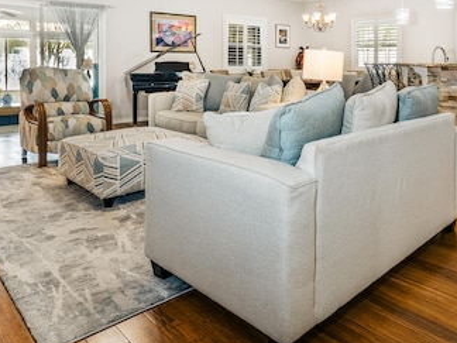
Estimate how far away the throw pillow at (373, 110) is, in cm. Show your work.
Opposite edges: (343, 113), (398, 100)
Physical span ≈ 26.0 cm
Apparent span = sqrt((398 - 343)^2 + (113 - 100)^2) = 57 px
Focal length ≈ 450 px
Distance from the camera = focal length * physical span / apparent span = 450 * 26.0 / 57 = 205.3 cm
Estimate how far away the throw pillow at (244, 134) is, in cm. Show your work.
Opposite edges: (203, 117), (276, 112)
Physical span ≈ 32.1 cm
Apparent span = sqrt((276 - 203)^2 + (117 - 112)^2) = 73 px
Distance from the camera = focal length * physical span / apparent span = 450 * 32.1 / 73 = 197.9 cm
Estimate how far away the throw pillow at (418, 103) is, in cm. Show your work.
Opposite edges: (397, 103), (439, 103)
Physical span ≈ 23.1 cm
Apparent span = 439 - 397 = 42 px
Distance from the camera = focal length * physical span / apparent span = 450 * 23.1 / 42 = 247.5 cm
